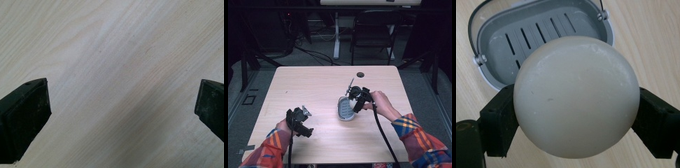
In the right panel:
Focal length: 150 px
What's the z-distance of the round off-white soap bar seen at 575,95 from the camera (inches)? Tell me briefly.
Depth: 2.9 inches.

Verify: the grey slotted soap dish seen at 515,38 has smaller depth from the camera than pixel 615,31. (Y/N)
Y

What depth would a depth sensor at the camera report for pixel 540,152 (inches)? Tell me briefly.
Close to 7.5 inches.

What's the depth of pixel 595,45 in this frame (inches)? Answer in a sentence.
I'd estimate 2.8 inches.

